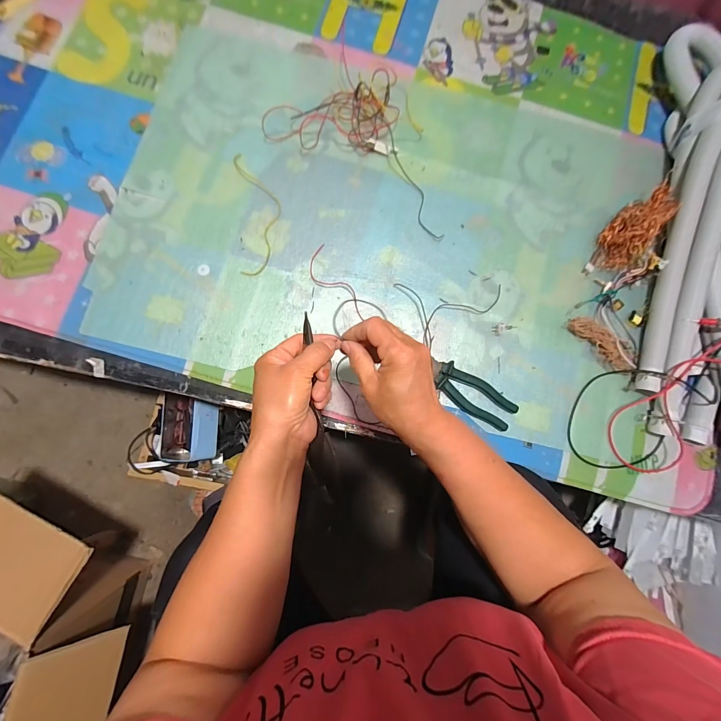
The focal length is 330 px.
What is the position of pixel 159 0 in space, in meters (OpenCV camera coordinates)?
(-0.363, -0.649, 0.602)

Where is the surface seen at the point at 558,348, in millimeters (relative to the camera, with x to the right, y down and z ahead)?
(324, -19, 546)

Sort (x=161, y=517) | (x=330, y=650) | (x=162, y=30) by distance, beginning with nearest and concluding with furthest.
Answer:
(x=330, y=650) → (x=162, y=30) → (x=161, y=517)

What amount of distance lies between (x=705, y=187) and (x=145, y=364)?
0.913 meters

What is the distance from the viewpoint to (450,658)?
231 millimetres

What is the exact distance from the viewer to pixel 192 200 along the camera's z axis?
1.833ft

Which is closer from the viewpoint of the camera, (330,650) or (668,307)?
(330,650)

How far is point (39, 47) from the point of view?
0.583 m

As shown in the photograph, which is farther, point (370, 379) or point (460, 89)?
point (460, 89)

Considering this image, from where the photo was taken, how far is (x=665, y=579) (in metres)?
0.688

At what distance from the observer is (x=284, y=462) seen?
0.295 meters

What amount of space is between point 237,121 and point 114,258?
31.3cm

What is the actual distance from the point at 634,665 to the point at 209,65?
91.4 cm

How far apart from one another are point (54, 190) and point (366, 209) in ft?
1.686

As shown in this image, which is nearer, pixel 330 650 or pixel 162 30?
pixel 330 650

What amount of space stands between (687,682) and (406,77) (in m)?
0.812

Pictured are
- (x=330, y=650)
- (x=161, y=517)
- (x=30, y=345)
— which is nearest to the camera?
(x=330, y=650)

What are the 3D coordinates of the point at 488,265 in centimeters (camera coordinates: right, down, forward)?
(21.6, -16.1, 56.4)

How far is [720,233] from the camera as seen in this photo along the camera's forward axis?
0.498 m

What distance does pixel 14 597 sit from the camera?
1.469ft

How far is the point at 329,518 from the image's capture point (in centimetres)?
76.1

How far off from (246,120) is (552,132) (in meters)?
0.544

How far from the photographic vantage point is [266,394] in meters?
0.294
